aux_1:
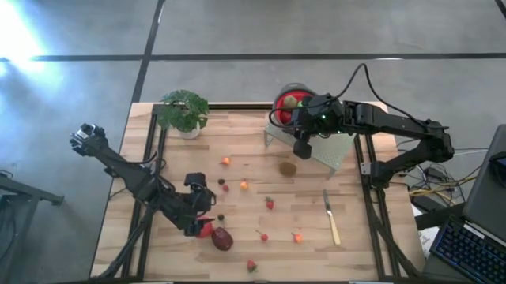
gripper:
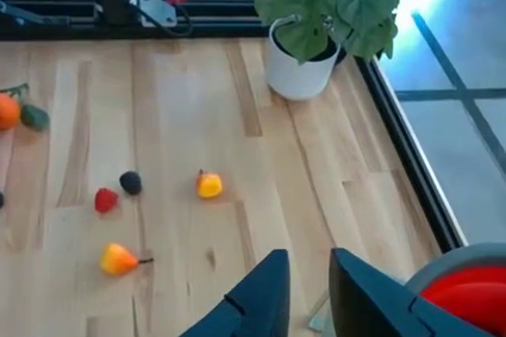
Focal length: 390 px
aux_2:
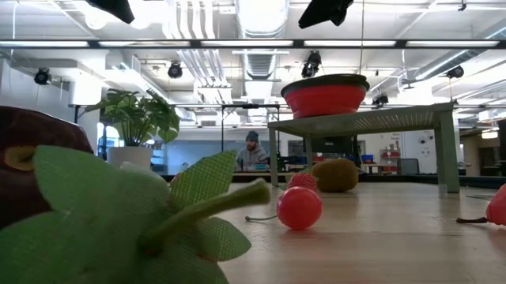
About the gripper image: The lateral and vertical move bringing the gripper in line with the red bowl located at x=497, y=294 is 12.8 centimetres right and 8.6 centimetres down.
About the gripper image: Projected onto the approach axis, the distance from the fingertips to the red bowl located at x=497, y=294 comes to 11.5 centimetres.
